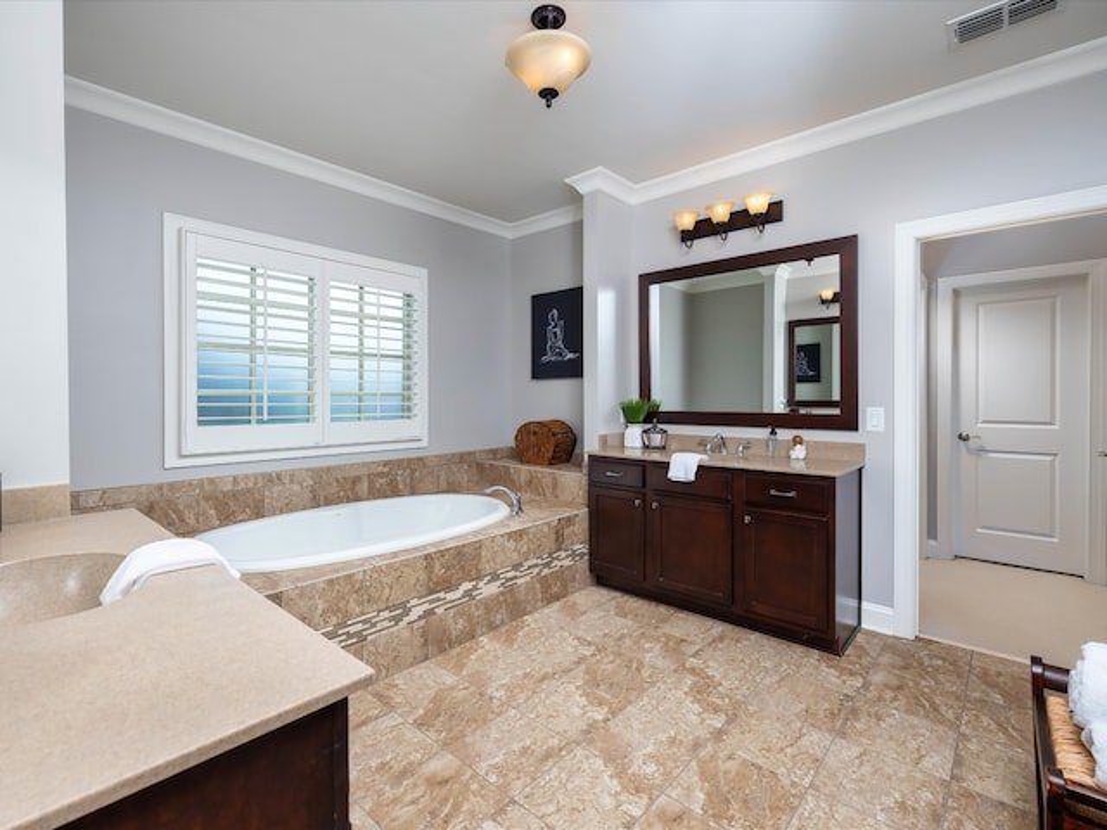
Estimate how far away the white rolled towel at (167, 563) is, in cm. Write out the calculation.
Edges: (99, 600), (239, 572)
True size ~ 31.3 cm
Size in pixels = sqrt((239 - 99)**2 + (600 - 572)**2) = 143 px
Focal length ~ 550 px
Depth = focal length * true size / size in pixels = 550 * 31.3 / 143 = 120.4 cm
